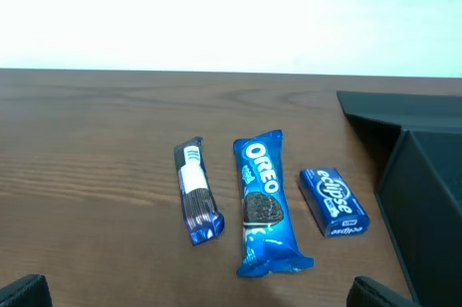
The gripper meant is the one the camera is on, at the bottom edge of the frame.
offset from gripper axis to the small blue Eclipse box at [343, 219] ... Right by 13.1 centimeters, down by 8.5 centimeters
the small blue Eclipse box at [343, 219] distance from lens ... 28.5 centimeters
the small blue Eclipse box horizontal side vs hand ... Right
